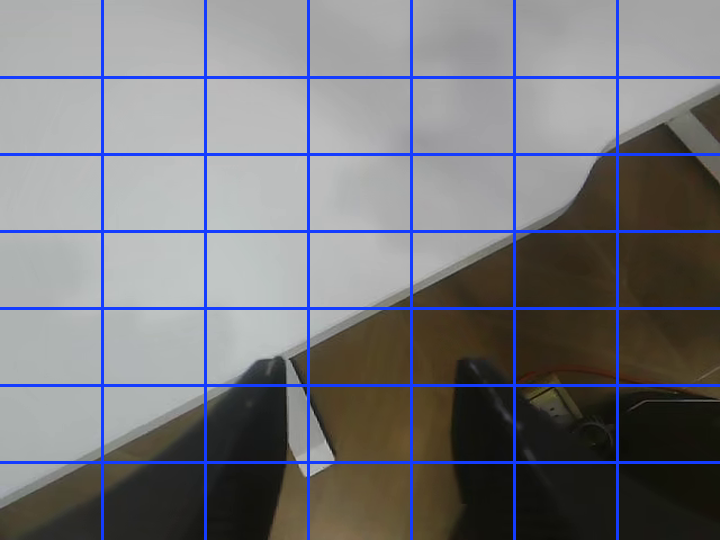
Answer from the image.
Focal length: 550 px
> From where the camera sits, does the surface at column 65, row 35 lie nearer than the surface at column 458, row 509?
Yep.
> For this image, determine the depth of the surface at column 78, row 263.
Approximately 0.343 meters.
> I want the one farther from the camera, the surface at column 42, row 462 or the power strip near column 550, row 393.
The power strip near column 550, row 393.
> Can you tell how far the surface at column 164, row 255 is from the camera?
Approximately 0.341 meters.
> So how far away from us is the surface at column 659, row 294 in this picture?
Approximately 0.951 meters.
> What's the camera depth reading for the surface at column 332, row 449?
Approximately 0.875 meters.
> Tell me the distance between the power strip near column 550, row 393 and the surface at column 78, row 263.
Approximately 0.772 meters.
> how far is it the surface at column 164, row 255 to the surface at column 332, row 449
Approximately 0.621 meters.
